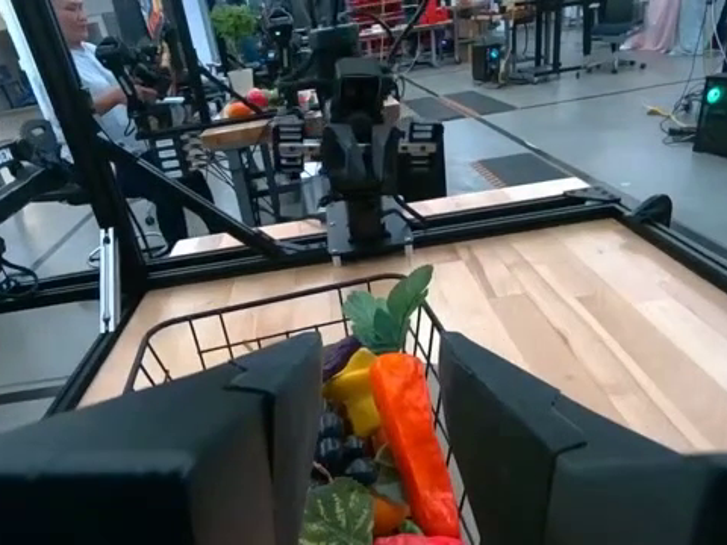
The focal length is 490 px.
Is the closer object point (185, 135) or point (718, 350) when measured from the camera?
point (718, 350)

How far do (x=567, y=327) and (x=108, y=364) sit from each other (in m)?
0.537

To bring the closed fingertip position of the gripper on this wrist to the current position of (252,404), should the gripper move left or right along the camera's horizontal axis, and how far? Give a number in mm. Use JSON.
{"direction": "left", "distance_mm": 19}

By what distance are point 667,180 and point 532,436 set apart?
3648mm

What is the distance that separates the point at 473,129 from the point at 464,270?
4.337 m

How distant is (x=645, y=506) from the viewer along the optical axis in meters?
0.049

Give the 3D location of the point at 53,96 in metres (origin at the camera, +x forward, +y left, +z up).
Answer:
(0.602, 0.398, 0.227)

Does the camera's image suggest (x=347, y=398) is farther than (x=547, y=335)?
No

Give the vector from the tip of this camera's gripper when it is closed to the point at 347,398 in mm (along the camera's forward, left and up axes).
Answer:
(262, 17, -78)

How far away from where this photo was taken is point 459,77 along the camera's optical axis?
6069mm

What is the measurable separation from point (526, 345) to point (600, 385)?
0.269ft

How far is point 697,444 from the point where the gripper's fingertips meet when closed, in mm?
386

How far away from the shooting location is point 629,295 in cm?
56.7

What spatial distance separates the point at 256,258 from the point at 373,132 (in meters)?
0.306

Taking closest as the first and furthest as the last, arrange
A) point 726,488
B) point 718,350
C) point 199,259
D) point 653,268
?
point 726,488 → point 718,350 → point 653,268 → point 199,259

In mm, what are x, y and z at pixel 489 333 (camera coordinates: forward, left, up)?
(539, -137, -67)

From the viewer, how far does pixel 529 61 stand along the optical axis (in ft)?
18.840

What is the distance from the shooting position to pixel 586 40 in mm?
5548

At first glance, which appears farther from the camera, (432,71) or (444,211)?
(432,71)

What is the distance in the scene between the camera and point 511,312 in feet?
1.869

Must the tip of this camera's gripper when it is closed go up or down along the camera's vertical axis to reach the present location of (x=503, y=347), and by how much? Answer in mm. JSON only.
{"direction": "down", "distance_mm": 60}

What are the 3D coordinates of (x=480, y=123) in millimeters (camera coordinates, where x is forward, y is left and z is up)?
(4820, -1141, 1459)

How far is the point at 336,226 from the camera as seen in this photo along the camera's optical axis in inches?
30.80

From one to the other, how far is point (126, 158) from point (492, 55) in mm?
5739

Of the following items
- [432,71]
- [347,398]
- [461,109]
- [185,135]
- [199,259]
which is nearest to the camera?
[347,398]

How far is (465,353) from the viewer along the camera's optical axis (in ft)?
0.305

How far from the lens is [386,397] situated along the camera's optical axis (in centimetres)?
32.1
